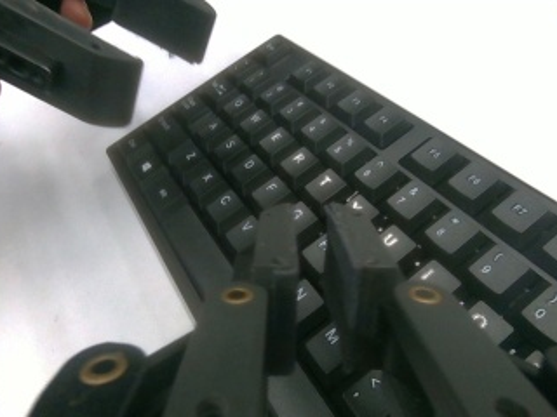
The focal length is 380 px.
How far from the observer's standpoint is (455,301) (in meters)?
0.07

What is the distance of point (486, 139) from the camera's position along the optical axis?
17.9 centimetres

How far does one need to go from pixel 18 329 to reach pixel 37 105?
0.619 ft

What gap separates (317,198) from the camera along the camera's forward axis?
156 mm

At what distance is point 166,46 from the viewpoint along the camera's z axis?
165 millimetres

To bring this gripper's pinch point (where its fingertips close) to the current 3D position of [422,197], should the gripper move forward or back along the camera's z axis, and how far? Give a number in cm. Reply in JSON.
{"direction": "forward", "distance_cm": 3.1}

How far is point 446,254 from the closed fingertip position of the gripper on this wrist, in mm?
53

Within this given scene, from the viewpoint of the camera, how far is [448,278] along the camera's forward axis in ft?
0.41

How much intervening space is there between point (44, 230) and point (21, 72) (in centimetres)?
13.8

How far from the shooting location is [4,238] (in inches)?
8.54

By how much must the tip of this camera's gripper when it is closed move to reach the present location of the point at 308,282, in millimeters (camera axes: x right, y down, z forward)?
(2, 19, 19)

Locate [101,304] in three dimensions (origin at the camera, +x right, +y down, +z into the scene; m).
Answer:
(-0.083, 0.045, 0.177)

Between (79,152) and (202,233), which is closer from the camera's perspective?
(202,233)

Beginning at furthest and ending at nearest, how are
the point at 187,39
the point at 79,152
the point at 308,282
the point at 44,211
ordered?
the point at 79,152, the point at 44,211, the point at 187,39, the point at 308,282

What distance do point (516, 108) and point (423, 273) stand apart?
0.375 feet

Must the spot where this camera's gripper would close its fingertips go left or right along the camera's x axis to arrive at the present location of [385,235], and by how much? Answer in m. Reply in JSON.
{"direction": "right", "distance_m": 0.031}

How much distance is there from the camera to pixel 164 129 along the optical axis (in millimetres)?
208

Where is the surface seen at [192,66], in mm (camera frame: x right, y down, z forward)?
(-62, -103, 272)

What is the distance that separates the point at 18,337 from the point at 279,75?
0.617 feet

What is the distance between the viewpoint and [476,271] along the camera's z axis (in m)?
0.12

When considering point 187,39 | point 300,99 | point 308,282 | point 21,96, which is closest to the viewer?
point 308,282

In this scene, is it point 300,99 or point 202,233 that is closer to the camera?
point 202,233

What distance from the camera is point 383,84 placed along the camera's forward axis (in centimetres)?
21.7

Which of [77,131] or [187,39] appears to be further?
[77,131]

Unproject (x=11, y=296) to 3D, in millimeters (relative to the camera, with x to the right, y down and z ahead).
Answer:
(-137, 45, 192)

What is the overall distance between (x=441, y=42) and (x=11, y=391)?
0.29 m

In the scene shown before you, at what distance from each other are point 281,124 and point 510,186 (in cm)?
10.6
